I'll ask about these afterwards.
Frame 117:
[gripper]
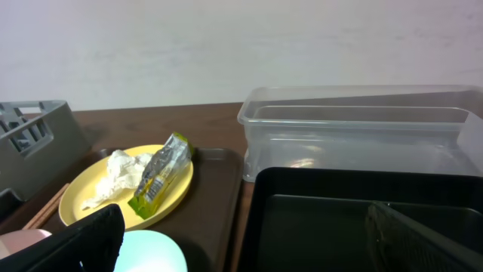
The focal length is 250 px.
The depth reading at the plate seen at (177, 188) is 343 mm.
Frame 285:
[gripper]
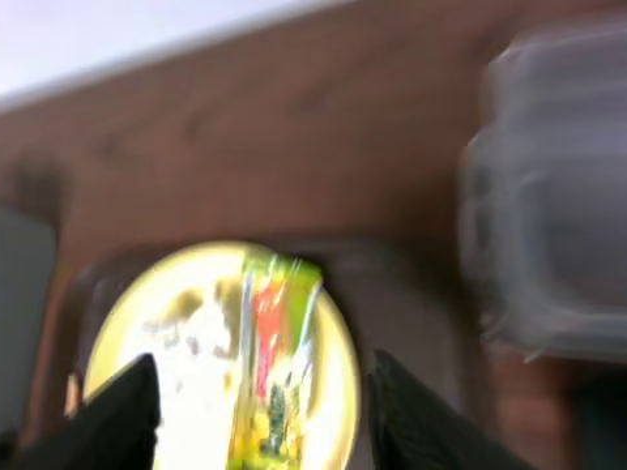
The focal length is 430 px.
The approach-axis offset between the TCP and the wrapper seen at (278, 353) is 136 mm.
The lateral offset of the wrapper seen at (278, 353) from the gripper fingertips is 14 mm to the right.
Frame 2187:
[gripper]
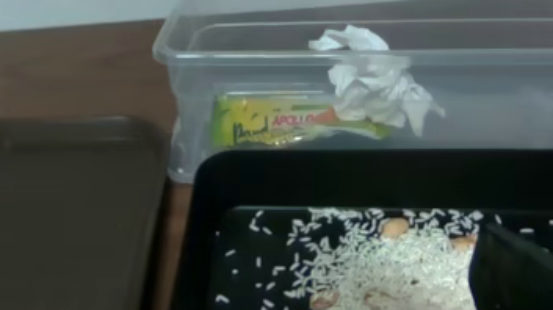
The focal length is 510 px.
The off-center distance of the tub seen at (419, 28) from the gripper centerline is 154 mm to the right.
